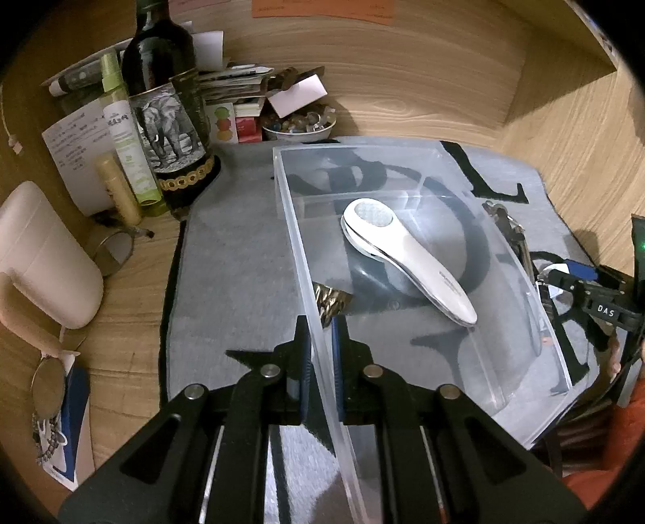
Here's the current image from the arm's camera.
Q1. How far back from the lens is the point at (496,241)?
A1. 16.6 centimeters

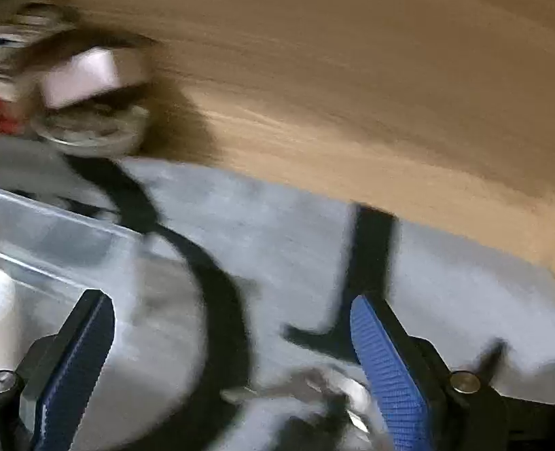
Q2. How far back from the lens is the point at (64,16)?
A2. 33.3 centimeters

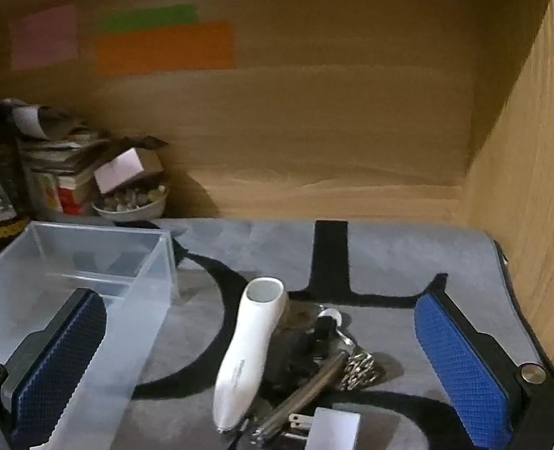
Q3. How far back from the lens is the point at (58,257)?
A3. 35.0 centimeters

